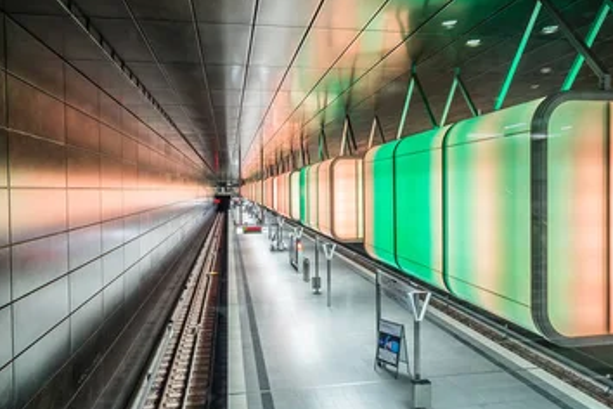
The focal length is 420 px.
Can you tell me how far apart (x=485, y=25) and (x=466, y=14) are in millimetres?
370

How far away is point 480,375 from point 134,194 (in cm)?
859

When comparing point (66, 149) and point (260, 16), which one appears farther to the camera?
point (66, 149)

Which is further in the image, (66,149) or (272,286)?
(272,286)

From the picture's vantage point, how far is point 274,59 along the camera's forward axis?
5246 mm

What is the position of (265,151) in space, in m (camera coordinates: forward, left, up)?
(17.81, 1.71, 2.26)

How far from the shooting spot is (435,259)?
12.3 feet

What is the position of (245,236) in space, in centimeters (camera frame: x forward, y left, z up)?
(3213, 465, -240)

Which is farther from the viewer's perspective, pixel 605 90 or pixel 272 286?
pixel 272 286

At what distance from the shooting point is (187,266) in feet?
67.6

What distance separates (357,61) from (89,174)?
458 cm

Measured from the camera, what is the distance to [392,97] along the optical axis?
7.75 m

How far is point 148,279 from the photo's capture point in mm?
11743

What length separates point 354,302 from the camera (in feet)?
43.8

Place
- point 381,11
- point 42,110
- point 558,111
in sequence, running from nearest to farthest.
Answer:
point 558,111 → point 381,11 → point 42,110

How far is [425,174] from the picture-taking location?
390 centimetres

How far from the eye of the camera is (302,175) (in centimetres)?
1026

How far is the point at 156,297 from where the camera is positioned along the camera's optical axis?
12964mm

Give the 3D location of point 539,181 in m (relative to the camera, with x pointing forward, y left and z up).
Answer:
(2.40, -1.34, 0.14)

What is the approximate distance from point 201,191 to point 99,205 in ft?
80.3

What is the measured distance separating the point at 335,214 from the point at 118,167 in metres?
4.71

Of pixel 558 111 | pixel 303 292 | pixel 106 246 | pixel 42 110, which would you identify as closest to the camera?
pixel 558 111

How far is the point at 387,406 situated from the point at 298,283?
9.00m
